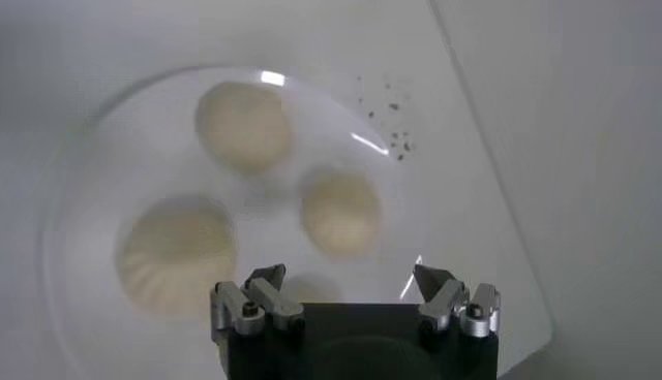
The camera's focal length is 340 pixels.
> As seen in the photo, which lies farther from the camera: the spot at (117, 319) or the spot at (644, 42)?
spot at (644, 42)
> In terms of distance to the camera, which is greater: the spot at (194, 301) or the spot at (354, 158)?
spot at (354, 158)
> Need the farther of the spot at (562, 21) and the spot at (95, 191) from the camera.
spot at (562, 21)
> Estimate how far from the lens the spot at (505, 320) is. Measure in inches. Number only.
15.5
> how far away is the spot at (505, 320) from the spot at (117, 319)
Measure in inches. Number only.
15.4
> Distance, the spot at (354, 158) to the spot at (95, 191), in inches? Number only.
9.1
